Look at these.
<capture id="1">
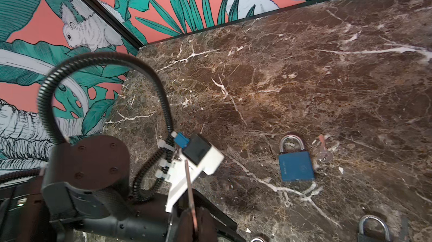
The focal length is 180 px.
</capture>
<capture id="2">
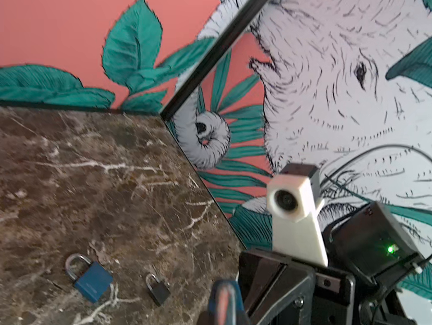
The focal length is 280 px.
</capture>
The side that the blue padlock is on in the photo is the left.
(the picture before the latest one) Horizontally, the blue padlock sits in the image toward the right.
